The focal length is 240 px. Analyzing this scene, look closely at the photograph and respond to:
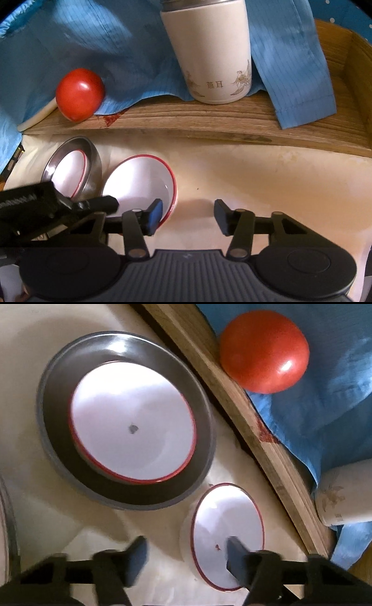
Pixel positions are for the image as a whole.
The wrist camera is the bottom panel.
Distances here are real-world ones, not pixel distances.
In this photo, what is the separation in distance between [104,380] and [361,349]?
203 mm

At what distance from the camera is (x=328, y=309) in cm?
14.4

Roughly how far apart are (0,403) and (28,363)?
4.2cm

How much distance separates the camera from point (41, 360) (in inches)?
6.25

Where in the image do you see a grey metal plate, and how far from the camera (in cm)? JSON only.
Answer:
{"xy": [58, 456], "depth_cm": 11.3}

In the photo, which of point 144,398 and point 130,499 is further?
point 144,398

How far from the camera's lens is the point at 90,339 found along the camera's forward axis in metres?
0.14

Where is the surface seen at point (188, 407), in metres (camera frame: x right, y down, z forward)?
(0.002, -0.036, 0.178)

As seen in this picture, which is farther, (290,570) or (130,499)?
(130,499)

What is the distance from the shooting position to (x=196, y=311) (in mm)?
193

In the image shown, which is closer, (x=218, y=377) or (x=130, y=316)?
(x=218, y=377)

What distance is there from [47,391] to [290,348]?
161mm

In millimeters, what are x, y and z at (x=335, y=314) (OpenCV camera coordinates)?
(120, -121, 143)

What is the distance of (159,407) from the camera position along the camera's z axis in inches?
6.92

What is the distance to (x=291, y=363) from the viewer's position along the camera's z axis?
156 millimetres

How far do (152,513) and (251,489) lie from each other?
11.3cm

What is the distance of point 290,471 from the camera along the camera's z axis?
8.28 inches

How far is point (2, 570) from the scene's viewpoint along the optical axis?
0.276 ft
